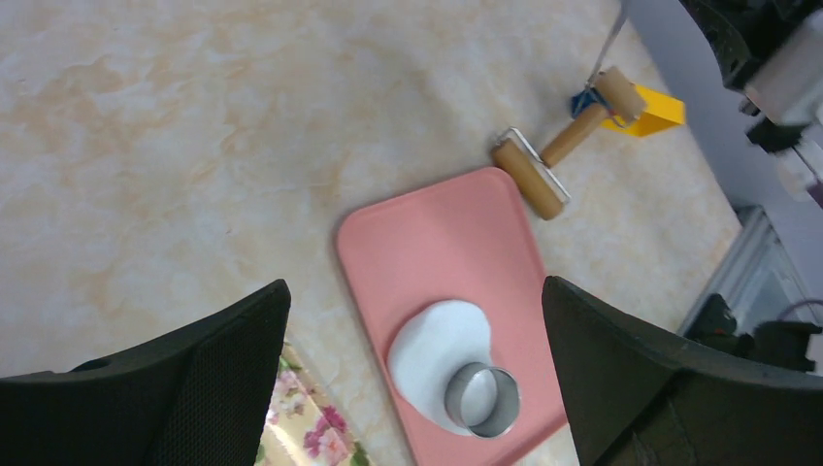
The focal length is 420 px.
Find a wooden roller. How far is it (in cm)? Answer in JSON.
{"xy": [512, 160], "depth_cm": 47.0}
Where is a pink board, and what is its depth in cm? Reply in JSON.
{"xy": [438, 245], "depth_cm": 44.2}
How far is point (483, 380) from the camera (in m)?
0.45
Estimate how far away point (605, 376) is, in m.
0.10
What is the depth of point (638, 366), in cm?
8.4
